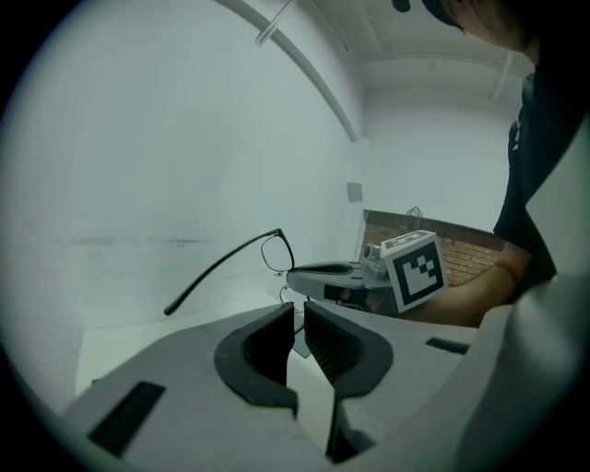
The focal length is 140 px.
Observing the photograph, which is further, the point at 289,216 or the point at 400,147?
the point at 400,147

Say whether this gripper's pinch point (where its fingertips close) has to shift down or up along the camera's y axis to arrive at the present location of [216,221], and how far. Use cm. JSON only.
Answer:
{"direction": "up", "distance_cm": 9.8}

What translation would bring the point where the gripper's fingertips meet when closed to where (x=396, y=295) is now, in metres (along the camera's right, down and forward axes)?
(0.092, 0.008, 0.005)

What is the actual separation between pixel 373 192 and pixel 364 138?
66.9cm

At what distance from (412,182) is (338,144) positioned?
844 millimetres

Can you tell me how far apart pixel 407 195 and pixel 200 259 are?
1699mm

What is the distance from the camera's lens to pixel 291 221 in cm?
79.5

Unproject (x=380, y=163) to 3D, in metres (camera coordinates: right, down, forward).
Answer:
(0.914, -0.766, 1.293)

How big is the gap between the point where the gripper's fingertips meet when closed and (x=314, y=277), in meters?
0.07

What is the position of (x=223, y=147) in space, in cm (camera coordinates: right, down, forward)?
(-26.3, -31.1, 42.4)

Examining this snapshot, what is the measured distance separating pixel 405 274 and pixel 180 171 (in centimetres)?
56.8

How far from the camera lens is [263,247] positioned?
66.4cm

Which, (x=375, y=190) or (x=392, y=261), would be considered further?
(x=375, y=190)

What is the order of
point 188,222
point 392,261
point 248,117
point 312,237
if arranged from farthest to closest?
point 312,237
point 248,117
point 188,222
point 392,261

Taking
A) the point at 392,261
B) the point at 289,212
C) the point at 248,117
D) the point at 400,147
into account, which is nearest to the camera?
the point at 392,261

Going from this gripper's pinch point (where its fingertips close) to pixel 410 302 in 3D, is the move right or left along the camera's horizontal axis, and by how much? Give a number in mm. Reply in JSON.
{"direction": "right", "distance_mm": 108}

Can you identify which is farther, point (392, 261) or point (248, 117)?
point (248, 117)

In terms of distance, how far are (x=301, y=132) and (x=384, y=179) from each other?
1.07 metres

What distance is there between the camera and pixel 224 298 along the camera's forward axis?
530 mm

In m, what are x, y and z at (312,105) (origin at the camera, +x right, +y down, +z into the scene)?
(0.111, -0.856, 0.731)

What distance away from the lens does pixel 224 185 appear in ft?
1.52

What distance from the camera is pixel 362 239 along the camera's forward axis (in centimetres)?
155.7

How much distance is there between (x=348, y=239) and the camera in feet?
4.80

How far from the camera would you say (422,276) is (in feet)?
0.35

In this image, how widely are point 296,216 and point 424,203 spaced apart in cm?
129.7

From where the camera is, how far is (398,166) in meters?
1.19

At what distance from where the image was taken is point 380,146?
1283 millimetres
